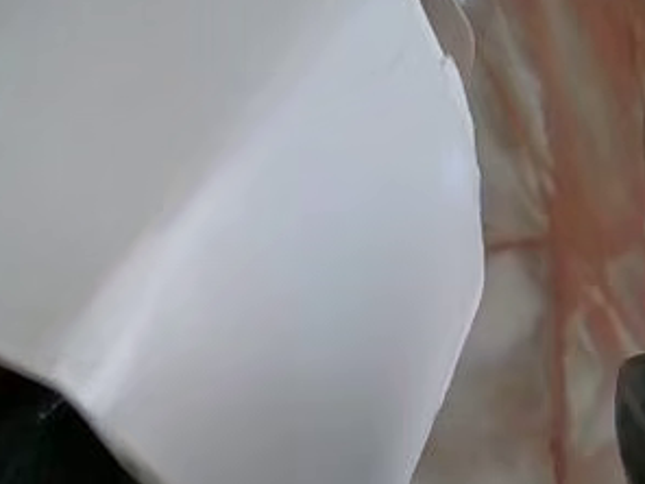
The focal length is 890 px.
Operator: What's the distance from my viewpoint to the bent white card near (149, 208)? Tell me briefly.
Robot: Around 9.0 cm.
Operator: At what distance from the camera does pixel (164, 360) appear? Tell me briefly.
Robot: Estimated at 8.3 cm.
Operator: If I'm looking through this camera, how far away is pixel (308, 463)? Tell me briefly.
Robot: It's roughly 9.7 cm from the lens.
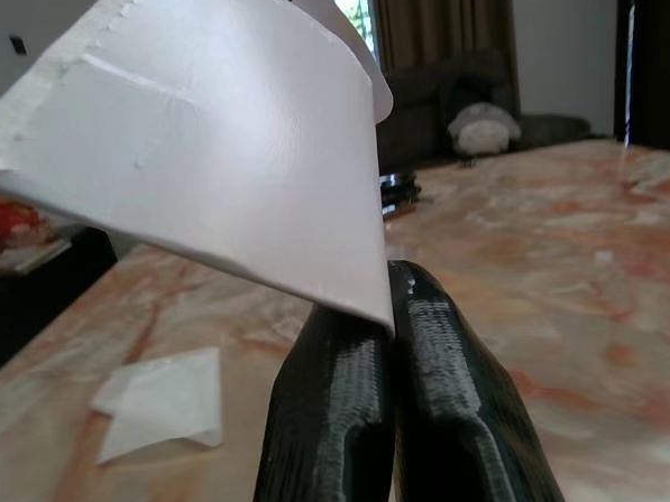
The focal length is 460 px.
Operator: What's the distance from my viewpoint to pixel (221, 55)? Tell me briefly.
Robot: Around 8.5 cm.
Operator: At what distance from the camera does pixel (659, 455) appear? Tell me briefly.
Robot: Estimated at 22.9 cm.
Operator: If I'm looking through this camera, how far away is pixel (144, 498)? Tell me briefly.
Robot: It's roughly 27.1 cm from the lens.
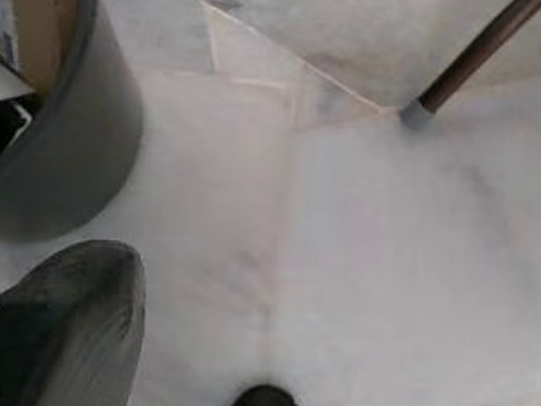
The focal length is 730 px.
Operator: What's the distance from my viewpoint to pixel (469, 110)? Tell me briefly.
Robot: Around 69.1 cm.
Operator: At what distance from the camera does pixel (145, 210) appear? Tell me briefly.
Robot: Estimated at 68.6 cm.
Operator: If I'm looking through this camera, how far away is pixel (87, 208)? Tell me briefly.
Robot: It's roughly 63.7 cm from the lens.
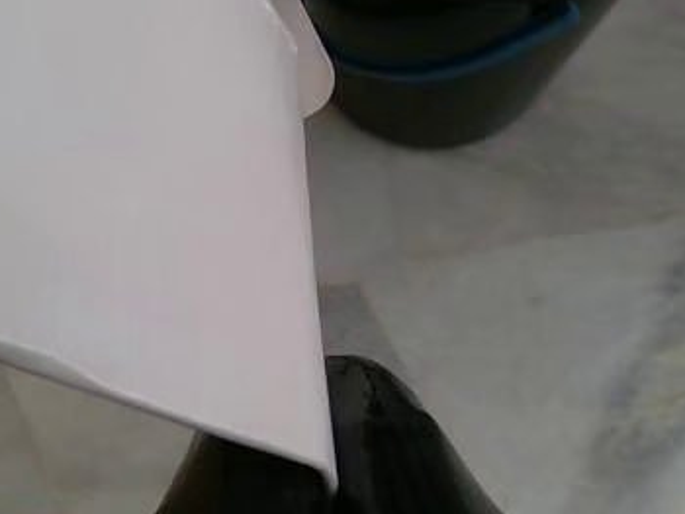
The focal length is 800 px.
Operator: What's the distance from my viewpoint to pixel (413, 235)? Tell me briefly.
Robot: Around 76.3 cm.
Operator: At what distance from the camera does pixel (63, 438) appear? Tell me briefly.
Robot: Estimated at 69.4 cm.
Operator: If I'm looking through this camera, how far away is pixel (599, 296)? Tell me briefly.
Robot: It's roughly 74.5 cm from the lens.
